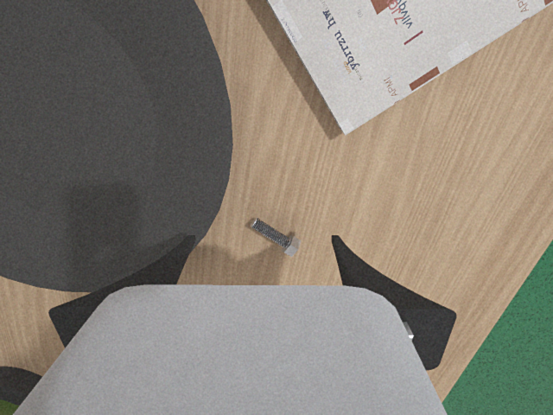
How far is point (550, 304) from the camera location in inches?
44.59

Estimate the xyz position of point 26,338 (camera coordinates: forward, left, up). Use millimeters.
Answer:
(246, 218, -114)

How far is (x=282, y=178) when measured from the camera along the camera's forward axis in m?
0.18

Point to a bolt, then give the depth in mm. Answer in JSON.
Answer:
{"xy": [277, 237], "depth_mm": 185}

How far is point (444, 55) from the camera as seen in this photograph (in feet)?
0.45

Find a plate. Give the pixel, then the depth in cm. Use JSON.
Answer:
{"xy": [106, 137], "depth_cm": 16.6}

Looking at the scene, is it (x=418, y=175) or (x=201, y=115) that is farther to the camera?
(x=418, y=175)

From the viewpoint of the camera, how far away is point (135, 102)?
6.19 inches

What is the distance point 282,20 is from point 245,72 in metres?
0.03

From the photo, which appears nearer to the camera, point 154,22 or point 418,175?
point 154,22

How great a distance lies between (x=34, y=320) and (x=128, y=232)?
0.459 ft

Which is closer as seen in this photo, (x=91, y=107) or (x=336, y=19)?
(x=336, y=19)

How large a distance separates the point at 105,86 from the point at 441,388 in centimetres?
34.9

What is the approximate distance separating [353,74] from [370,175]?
6.1cm

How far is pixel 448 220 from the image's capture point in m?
0.18

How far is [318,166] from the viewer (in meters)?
0.17

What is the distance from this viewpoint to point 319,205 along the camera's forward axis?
0.18 metres

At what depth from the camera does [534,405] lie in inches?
54.88

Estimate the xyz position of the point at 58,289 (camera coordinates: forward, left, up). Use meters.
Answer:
(0.192, 0.149, -0.056)
